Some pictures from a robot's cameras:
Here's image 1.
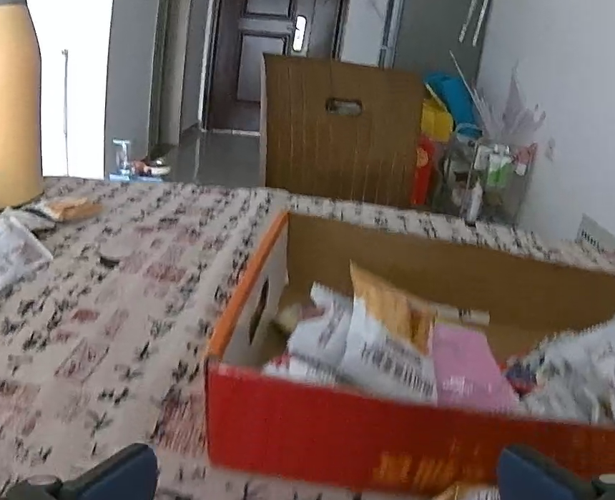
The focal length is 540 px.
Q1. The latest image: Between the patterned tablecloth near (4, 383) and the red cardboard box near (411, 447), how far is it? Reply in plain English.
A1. It's about 25 cm.

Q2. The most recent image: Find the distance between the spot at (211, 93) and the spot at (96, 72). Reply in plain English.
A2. Estimated: 216 cm.

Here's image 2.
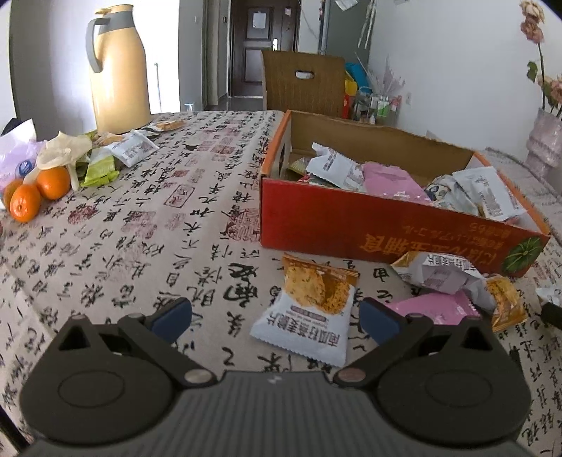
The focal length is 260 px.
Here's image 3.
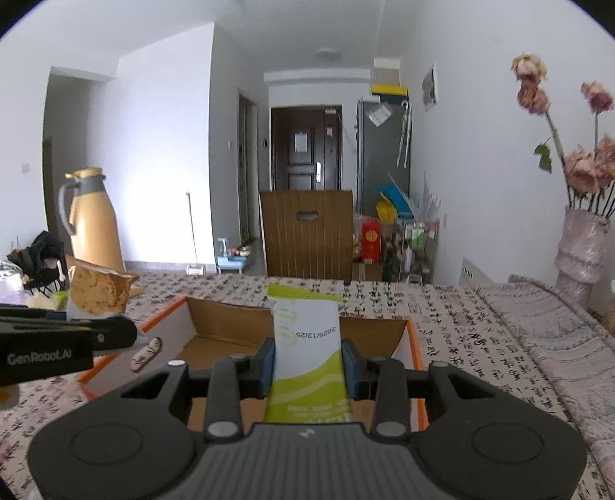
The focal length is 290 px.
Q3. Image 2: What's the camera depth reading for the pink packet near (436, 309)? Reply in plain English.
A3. 16 cm or so.

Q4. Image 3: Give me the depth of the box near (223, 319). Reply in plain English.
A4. Depth: 41 cm.

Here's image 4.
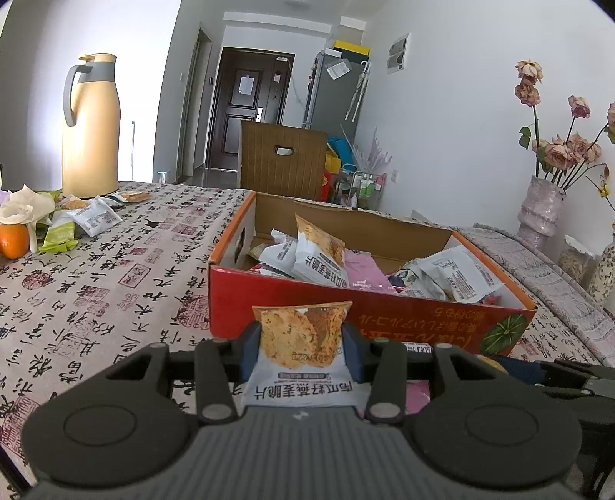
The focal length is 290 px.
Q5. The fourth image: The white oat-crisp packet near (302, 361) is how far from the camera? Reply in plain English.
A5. Approximately 12 cm.

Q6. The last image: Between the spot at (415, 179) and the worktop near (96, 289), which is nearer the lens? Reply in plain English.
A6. Going with the worktop near (96, 289).

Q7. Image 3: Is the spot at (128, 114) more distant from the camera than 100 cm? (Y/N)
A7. Y

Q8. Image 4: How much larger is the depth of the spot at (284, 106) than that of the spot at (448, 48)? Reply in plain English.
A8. Around 302 cm deeper.

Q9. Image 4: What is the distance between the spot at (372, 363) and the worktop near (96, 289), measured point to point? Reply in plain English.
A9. It's about 28 cm.

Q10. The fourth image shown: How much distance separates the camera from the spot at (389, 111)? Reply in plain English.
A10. It's about 206 cm away.

